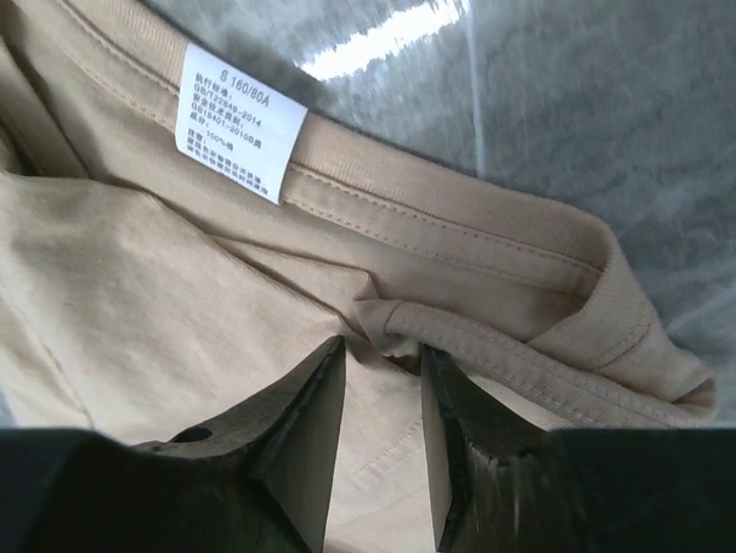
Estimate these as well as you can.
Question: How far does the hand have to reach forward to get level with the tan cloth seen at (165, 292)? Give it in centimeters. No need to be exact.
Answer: 2

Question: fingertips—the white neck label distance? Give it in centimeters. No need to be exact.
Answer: 7

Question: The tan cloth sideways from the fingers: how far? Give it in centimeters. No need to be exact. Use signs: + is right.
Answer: -7

